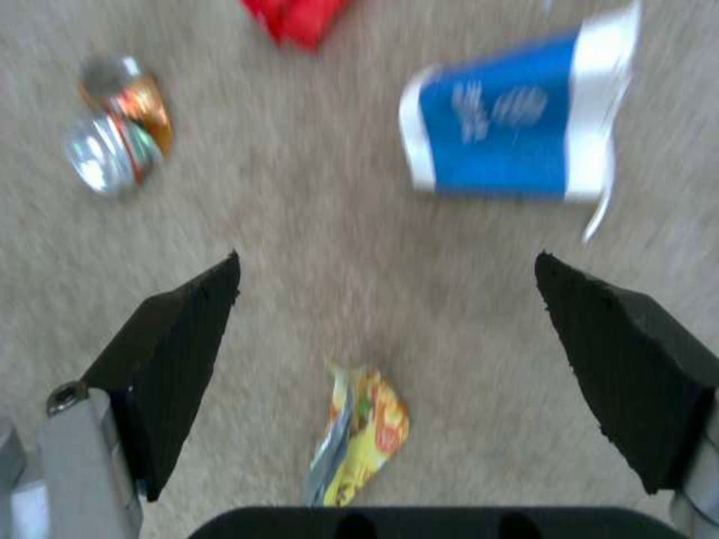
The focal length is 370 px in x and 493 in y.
> If you stretched a string from the yellow wrapper at (359,434) straight to pixel (49,232), how long would it be?
33.3 cm
> Tell me the distance between pixel (500,68) and pixel (385,497).
20.3 cm
> Do you have the blue-and-white packet in sight?
yes
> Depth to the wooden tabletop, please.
not found
